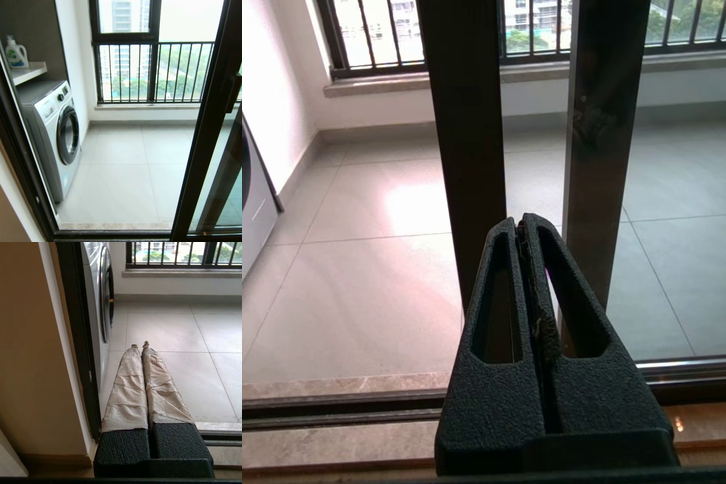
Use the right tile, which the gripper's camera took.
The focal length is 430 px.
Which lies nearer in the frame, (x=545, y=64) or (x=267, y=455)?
(x=267, y=455)

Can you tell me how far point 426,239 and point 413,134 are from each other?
39.74 inches

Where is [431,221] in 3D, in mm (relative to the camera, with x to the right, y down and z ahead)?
(-212, -84, 1761)

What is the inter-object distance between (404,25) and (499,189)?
2051 mm

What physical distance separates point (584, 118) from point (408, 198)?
140.3 cm

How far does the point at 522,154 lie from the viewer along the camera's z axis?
6.700 ft

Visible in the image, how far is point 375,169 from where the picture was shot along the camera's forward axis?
7.112 feet

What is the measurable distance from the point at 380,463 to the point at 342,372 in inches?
12.78

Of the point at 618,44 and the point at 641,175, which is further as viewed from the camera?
the point at 641,175

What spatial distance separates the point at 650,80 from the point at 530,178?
926 mm

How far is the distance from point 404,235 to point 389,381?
2.225ft

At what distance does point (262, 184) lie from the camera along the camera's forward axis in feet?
5.627

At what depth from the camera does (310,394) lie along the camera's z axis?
113.8cm

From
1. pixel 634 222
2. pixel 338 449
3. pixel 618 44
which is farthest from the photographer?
pixel 634 222

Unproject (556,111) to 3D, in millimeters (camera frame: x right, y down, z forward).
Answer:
(386, -702, 2322)

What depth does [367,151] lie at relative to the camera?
7.662 ft

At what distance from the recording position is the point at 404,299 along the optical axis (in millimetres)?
1415

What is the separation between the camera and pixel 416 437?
98.9 centimetres

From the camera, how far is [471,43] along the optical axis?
0.511m

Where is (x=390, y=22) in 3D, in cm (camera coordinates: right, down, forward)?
(-49.9, -117.4, 230.6)

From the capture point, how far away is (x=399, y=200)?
1.912 m

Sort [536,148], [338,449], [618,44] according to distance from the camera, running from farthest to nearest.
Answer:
[536,148], [338,449], [618,44]

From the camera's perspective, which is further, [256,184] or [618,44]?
[256,184]
